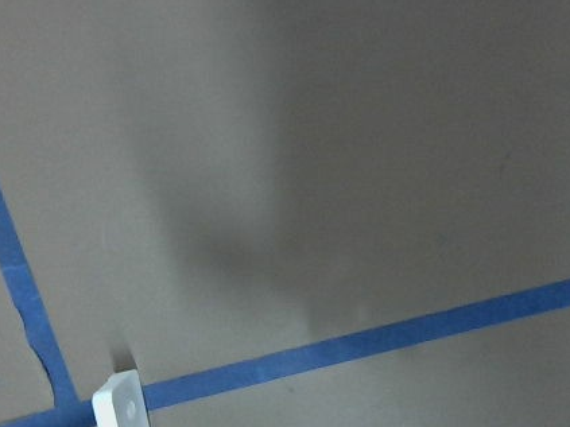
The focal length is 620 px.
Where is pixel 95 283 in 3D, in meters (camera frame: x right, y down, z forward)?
(-0.066, 0.025, 0.221)

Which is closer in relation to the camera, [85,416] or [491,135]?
[491,135]

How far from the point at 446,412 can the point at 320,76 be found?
0.128m

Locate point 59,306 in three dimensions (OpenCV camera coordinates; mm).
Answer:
(-79, 33, 223)

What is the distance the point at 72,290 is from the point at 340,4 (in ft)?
0.435

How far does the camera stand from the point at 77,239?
0.720ft

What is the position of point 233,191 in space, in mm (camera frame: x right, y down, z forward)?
(-17, -7, 215)

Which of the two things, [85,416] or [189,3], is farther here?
[85,416]

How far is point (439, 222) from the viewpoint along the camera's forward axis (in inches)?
8.38

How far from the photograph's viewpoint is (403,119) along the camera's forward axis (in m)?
0.209

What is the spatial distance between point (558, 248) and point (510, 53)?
0.068 metres

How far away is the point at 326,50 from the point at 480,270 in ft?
0.299

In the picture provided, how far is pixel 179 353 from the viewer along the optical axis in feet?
0.735

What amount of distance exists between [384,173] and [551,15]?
73 millimetres

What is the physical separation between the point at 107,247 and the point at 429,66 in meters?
0.125

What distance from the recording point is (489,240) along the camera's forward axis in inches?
8.39

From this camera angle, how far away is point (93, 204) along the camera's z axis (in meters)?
0.217

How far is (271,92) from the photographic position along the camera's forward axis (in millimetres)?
209

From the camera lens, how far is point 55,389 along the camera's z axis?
0.747 ft

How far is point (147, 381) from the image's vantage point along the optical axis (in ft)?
0.742
